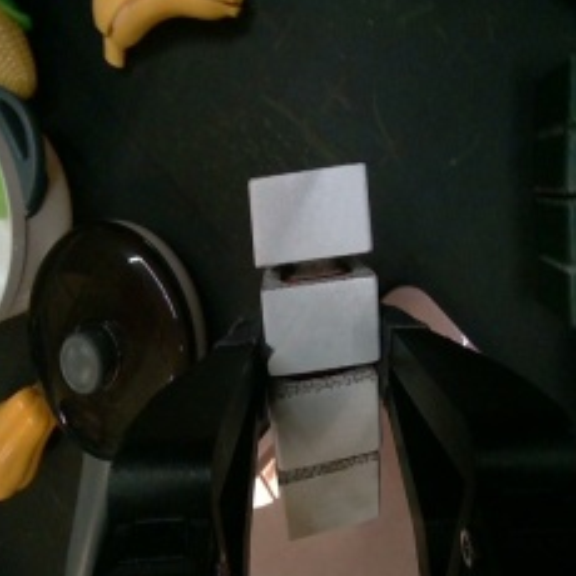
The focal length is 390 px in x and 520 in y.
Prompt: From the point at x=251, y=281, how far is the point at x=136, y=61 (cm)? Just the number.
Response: 12.3

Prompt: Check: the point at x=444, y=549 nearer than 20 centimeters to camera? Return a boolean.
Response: true

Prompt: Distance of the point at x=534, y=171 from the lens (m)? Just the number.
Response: 0.201

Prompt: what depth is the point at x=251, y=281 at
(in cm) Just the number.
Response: 24.4

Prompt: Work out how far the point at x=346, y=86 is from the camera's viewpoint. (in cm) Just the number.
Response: 21.4

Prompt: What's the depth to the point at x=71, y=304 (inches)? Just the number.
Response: 8.6

